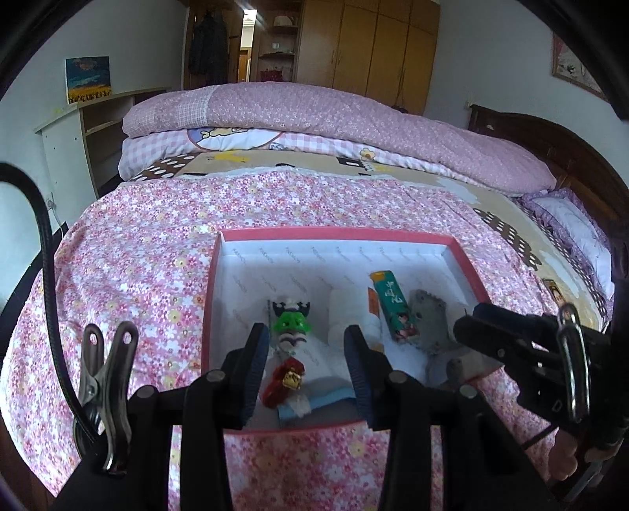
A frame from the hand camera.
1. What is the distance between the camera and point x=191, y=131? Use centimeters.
54.8 centimeters
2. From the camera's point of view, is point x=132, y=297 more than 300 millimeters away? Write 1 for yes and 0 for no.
0
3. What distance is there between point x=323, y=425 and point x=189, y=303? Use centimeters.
15.0 centimeters
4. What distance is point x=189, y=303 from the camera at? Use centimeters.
19.7 centimeters
